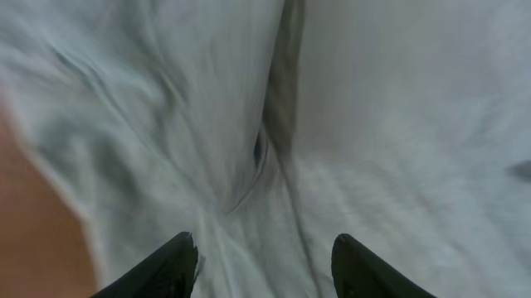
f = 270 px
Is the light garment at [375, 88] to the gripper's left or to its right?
right
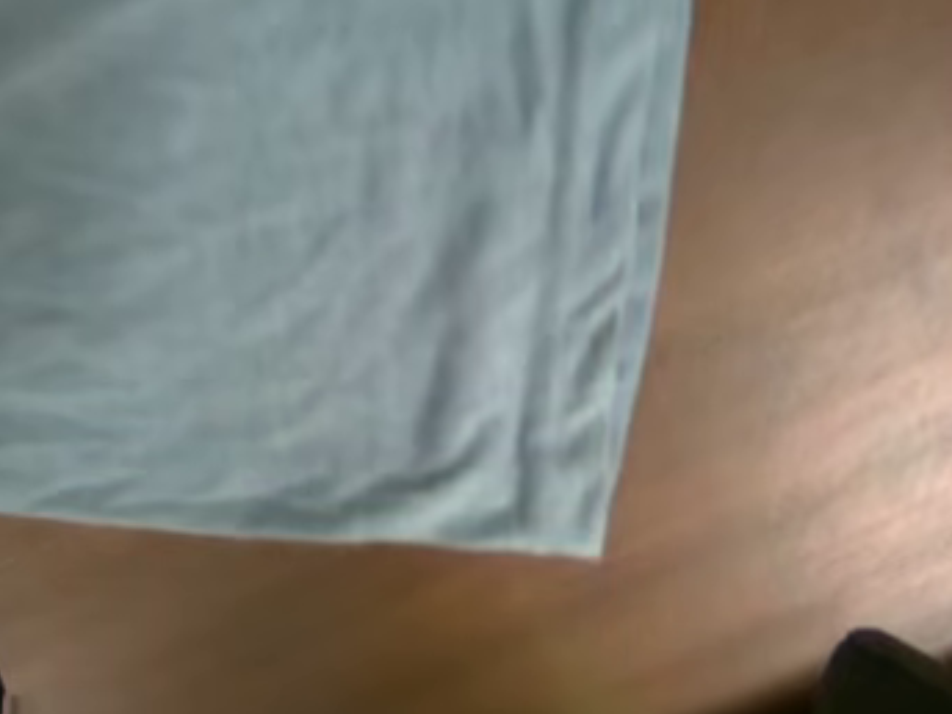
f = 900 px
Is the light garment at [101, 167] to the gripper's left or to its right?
left
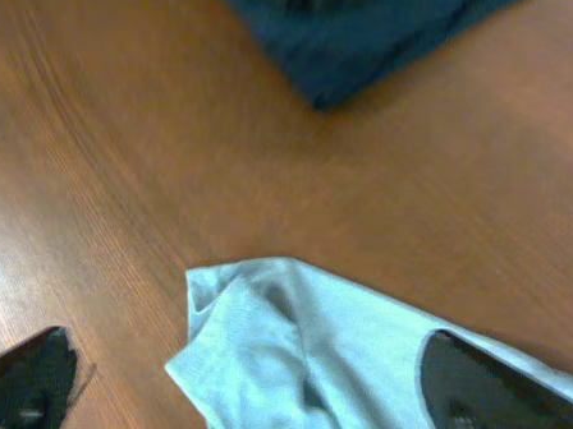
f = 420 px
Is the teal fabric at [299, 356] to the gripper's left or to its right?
right
